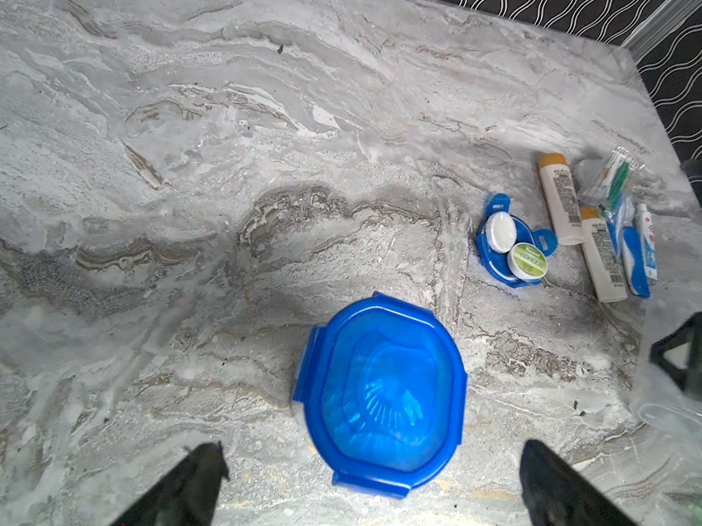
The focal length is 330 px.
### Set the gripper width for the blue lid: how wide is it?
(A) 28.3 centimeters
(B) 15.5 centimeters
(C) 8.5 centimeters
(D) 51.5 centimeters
C

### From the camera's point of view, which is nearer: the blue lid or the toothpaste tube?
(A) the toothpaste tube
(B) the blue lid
B

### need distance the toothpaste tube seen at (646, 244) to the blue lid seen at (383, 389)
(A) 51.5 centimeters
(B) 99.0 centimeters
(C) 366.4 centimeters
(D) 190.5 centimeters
A

